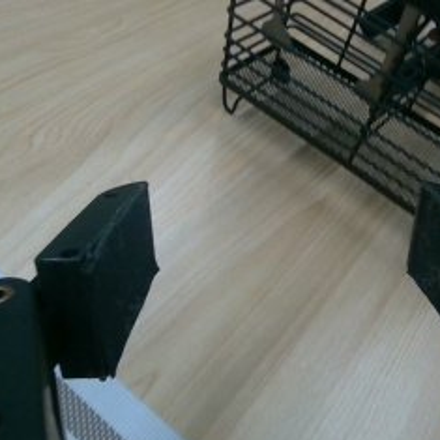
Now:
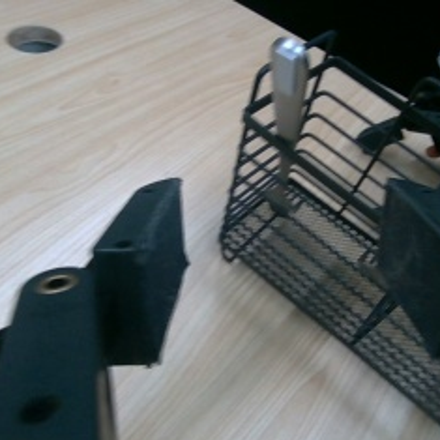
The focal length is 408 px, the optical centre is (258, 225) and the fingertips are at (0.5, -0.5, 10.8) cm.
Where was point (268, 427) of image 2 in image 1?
[267, 240]
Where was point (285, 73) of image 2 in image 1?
out of view
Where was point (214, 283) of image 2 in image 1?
[216, 128]
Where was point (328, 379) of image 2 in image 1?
[328, 207]
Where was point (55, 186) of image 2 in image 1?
[64, 48]
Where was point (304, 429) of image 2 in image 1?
[302, 244]
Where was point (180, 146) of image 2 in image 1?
[184, 25]
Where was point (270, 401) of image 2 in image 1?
[269, 220]
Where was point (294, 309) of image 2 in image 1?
[298, 149]
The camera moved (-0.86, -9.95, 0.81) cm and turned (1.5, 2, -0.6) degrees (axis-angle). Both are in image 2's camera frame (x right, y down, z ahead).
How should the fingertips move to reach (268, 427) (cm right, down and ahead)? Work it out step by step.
In image 1: (267, 240)
Lens distortion: small
With the camera's turn undone = (267, 240) rotated by (-1.5, -2, 0.6) degrees = (253, 251)
Disparity in y = 251 - 427 = -176 px
Pixels from centre = 251 - 225 = 26 px
Depth = (focal length * move down - pixels from centre * move ahead) / disparity = (408 * (-9.95) - 26 * 0.81) / (-176) = (-4059.6 - 21.06) / (-176) = -4080.66 / (-176) = 23.2 cm
Right of the camera = (x - centre x) * depth / focal length = (268 - 258) * 23.2 / 408 = 0.6 cm
Down from the camera = (y - centre y) * depth / focal length = (427 - 225) * 23.2 / 408 = 11.5 cm
From the fingertips = (right, down, depth) - fingertips = (0.6, 11.5, 23.2) - (0.5, -0.5, 10.8) = (0.1, 12.0, 12.4) cm
Would closing now pinch that exact spot? no
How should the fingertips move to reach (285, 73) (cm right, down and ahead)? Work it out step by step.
In image 1: out of view, so can't triangulate
Depth ≈ 12.5 cm
Right of the camera = (x - centre x) * depth / focal length = (285 - 258) * 12.5 / 408 = 0.8 cm
Down from the camera = (y - centre y) * depth / focal length = (73 - 225) * 12.5 / 408 = -4.7 cm
From the fingertips = (right, down, depth) - fingertips = (0.8, -4.7, 12.5) - (0.5, -0.5, 10.8) = (0.3, -4.2, 1.7) cm
Would closing now pinch that exact spot? no
